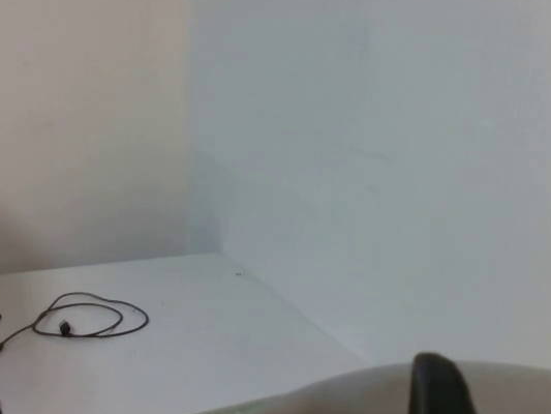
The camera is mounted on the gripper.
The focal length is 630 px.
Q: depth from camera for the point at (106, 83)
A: 1.018 m
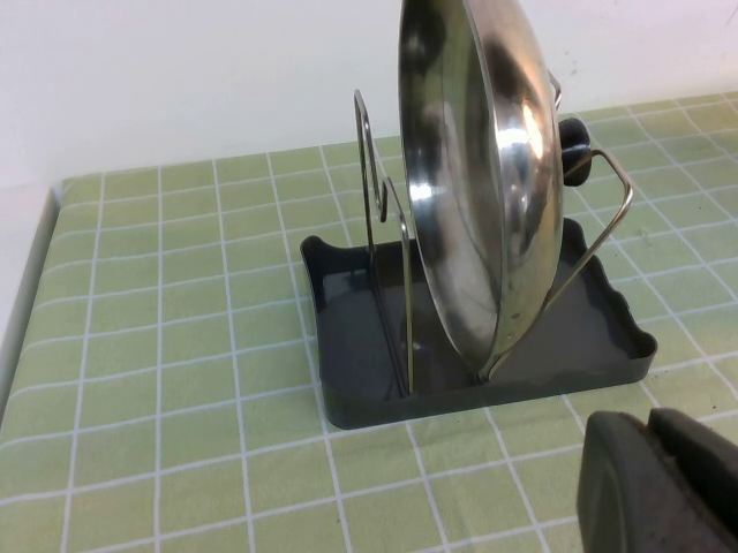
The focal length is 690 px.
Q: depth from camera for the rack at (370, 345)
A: 0.466 m
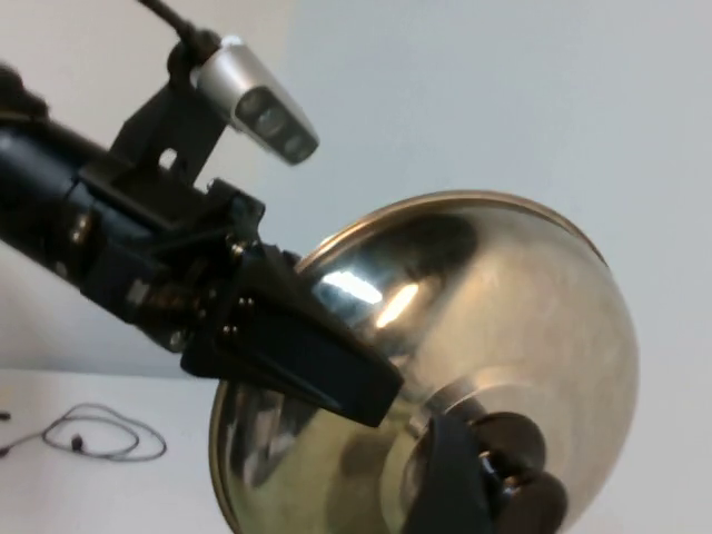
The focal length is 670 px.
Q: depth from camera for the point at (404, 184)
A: 0.791 m
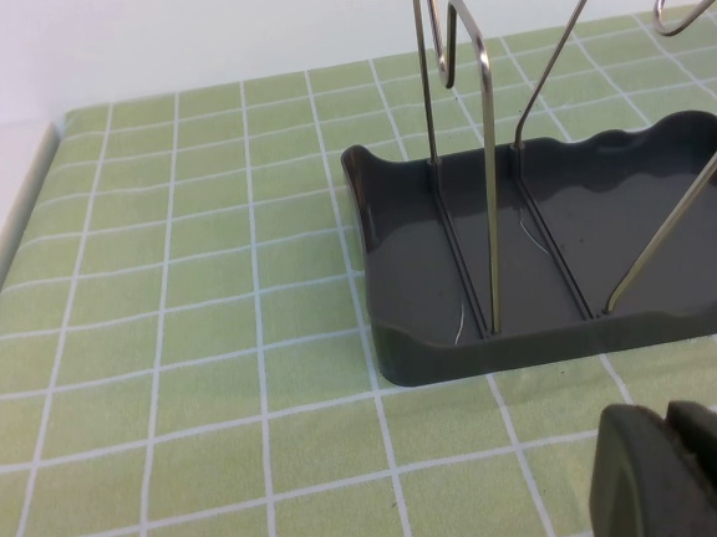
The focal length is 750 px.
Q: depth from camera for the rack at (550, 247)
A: 0.384 m
